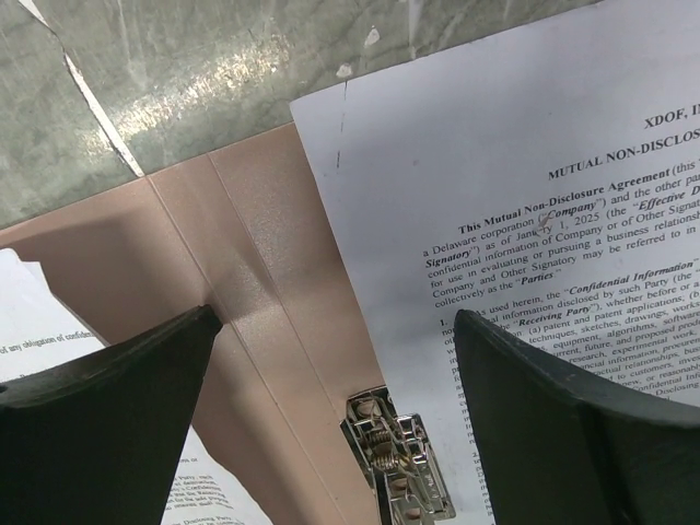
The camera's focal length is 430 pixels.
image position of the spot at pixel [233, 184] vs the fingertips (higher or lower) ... higher
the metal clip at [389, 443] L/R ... right
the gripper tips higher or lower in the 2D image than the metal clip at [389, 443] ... higher
